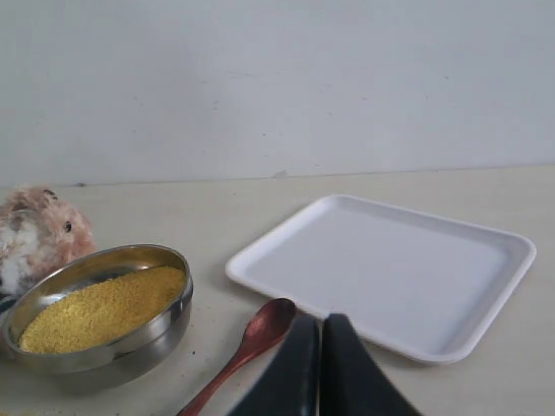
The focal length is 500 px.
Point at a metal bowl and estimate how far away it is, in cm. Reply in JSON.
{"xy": [112, 364], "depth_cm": 35.7}
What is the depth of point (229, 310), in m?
0.459
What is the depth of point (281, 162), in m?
0.707
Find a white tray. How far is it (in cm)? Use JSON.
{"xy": [421, 283], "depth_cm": 45.8}
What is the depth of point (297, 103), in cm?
65.8
